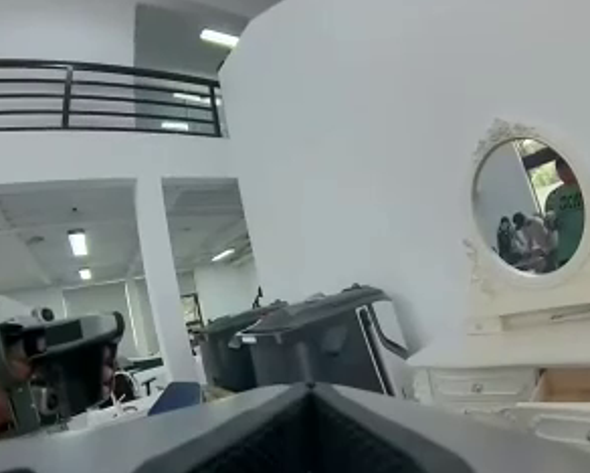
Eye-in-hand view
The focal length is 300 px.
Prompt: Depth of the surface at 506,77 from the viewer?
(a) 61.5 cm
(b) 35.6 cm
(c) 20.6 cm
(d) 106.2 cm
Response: (d)

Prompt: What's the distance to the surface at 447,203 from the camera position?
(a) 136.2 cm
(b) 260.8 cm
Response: (a)

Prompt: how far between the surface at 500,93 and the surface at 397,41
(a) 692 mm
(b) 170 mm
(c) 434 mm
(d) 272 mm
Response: (a)

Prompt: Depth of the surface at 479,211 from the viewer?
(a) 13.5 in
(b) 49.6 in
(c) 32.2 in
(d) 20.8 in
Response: (b)

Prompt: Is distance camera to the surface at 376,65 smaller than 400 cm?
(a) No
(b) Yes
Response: (b)

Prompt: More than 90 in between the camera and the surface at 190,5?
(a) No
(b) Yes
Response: (b)

